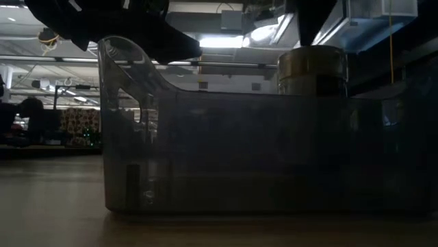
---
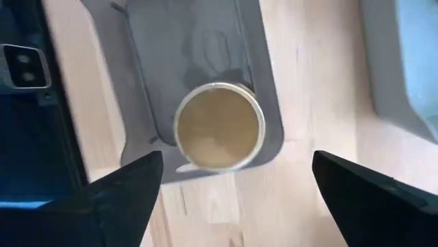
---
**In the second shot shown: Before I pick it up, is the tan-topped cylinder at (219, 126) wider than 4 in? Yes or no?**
no

